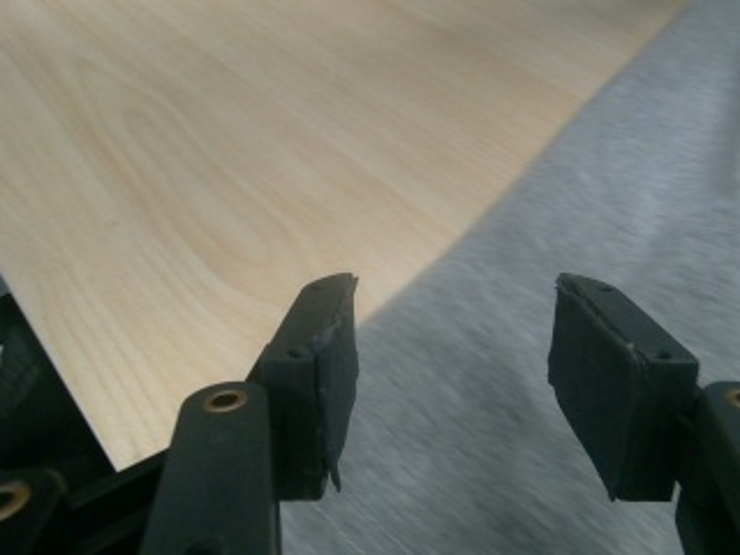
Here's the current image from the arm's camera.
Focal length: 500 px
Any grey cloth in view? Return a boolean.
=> true
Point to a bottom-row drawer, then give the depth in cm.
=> There isn't a bottom-row drawer in this view.
